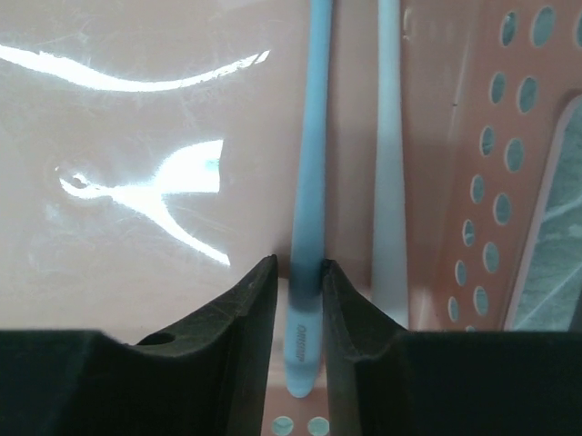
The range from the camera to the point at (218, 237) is 0.152 meters.
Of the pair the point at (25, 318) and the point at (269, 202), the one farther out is the point at (25, 318).
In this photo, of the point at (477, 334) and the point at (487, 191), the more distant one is the point at (487, 191).
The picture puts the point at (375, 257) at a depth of 0.146 meters.
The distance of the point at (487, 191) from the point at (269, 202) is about 0.073 meters.
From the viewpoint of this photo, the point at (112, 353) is 0.034 meters away.
